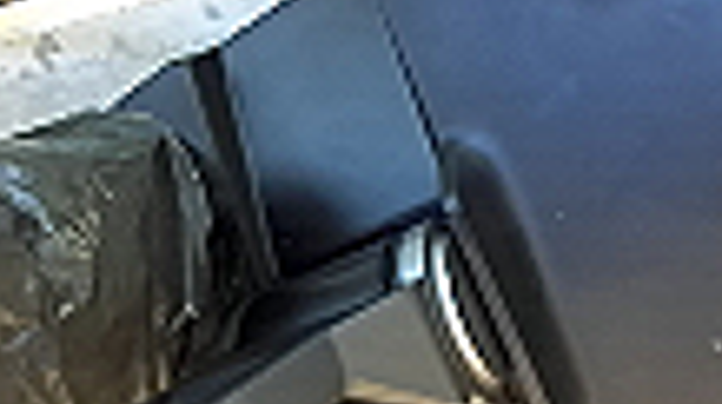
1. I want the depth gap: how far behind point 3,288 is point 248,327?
Estimated 11.3cm.
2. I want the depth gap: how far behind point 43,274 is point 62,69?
Estimated 70.9cm.
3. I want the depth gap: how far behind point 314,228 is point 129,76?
Estimated 43.6cm.
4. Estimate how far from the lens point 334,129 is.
Its depth is about 52.1cm.
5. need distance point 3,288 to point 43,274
Around 2.0cm, point to point.
